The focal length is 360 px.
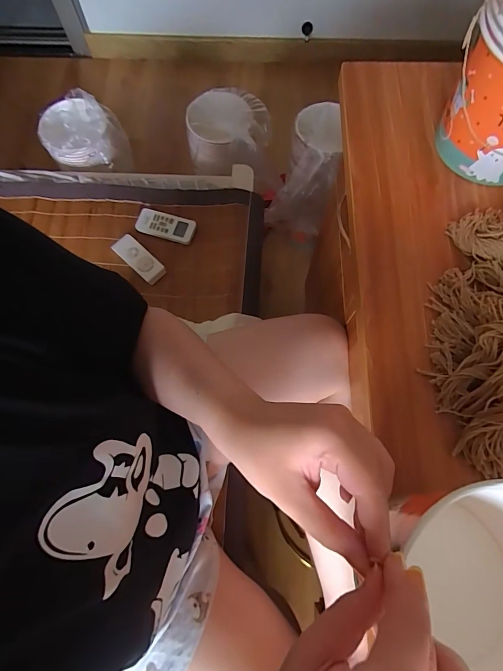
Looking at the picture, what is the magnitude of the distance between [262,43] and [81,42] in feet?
2.154

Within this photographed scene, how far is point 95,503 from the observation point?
0.933ft

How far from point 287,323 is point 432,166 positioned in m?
0.287

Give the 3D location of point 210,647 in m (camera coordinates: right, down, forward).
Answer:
(-0.056, 0.426, 0.495)

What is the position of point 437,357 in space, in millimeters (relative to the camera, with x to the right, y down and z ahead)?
(192, 22, 374)

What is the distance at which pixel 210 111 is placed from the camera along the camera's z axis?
0.856 m

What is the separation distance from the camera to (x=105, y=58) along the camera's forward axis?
1375 mm

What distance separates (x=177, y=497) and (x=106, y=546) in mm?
154

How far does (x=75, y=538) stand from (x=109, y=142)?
0.855 metres

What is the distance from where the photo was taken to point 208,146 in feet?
2.845

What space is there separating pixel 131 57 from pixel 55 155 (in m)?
0.838

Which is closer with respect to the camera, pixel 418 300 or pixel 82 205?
pixel 418 300

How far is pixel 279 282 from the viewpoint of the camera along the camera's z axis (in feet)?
3.736

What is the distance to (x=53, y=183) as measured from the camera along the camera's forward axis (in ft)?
2.708

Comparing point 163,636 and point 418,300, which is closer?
point 418,300

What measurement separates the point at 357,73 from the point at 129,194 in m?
0.519

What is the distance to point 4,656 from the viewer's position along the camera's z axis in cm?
21.5

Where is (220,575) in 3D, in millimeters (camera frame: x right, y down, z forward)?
(-46, 362, 547)

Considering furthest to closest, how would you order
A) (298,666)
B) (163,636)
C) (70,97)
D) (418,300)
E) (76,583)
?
(70,97) → (163,636) → (418,300) → (76,583) → (298,666)

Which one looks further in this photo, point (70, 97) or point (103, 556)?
point (70, 97)

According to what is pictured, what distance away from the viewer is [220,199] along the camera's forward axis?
81.8 cm

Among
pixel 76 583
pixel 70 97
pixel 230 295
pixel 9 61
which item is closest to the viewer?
pixel 76 583

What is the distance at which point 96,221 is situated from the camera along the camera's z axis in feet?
2.645
